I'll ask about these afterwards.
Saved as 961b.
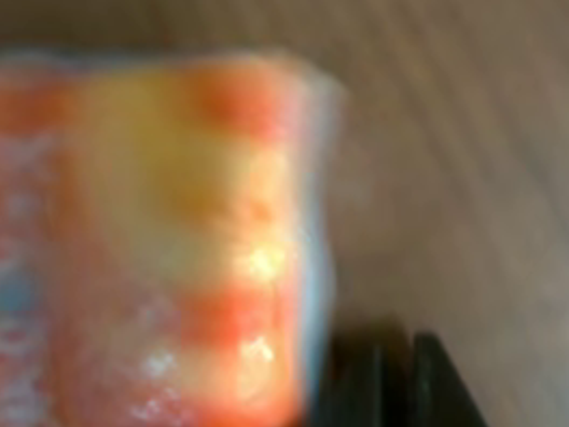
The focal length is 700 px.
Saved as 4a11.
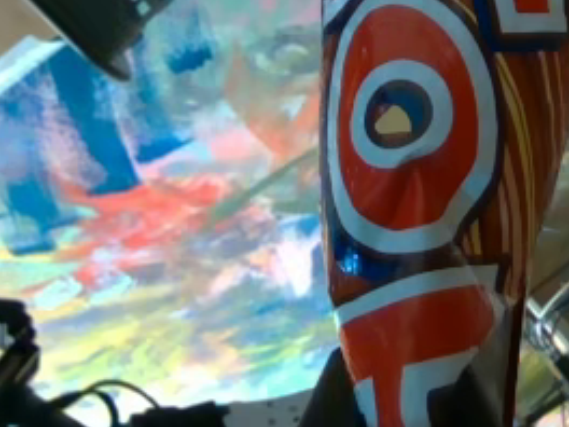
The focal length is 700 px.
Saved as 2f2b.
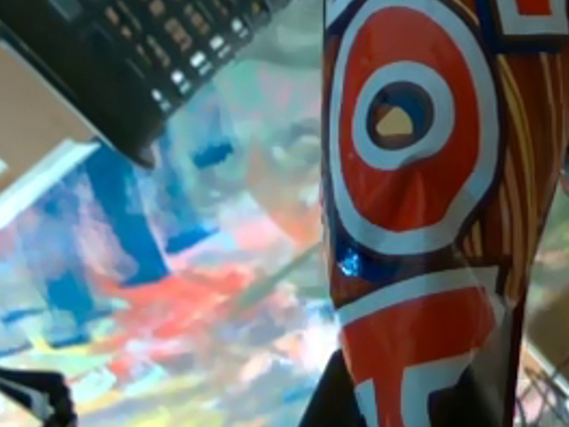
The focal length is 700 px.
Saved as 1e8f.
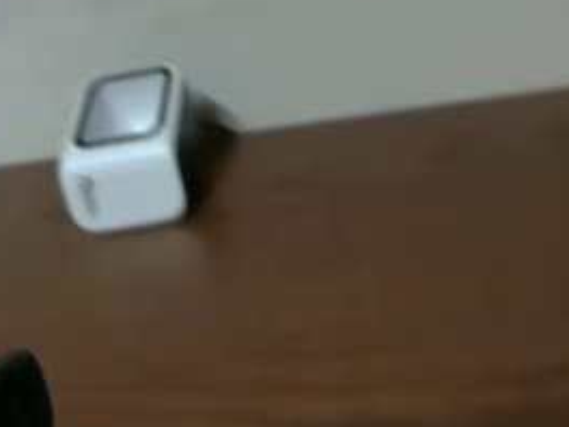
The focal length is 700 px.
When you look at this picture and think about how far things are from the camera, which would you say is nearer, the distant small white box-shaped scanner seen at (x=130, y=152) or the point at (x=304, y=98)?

the distant small white box-shaped scanner seen at (x=130, y=152)

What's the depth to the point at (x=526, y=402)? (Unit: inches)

12.8 inches

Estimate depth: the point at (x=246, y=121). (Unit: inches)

25.7 inches

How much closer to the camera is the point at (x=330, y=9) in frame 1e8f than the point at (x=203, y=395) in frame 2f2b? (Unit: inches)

32.3 inches

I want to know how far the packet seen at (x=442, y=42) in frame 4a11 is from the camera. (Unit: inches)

2.9 inches

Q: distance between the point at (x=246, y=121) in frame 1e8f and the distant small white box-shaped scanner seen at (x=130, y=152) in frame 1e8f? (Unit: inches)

6.1 inches

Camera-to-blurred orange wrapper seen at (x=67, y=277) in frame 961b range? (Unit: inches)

3.7 inches

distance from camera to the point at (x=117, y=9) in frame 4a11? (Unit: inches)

18.3 inches

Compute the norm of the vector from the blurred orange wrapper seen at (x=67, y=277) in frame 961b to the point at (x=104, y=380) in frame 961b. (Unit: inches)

0.5 inches

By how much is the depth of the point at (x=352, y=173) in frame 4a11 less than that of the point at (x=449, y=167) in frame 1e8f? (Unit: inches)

17.6 inches

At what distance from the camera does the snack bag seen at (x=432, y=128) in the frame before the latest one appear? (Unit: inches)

2.8 inches

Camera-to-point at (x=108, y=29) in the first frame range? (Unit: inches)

4.4 inches

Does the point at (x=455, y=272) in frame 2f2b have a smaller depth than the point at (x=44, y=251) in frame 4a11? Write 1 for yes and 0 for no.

1

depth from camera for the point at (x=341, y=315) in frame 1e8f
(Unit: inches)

16.2 inches

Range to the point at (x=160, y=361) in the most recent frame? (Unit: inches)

16.5 inches

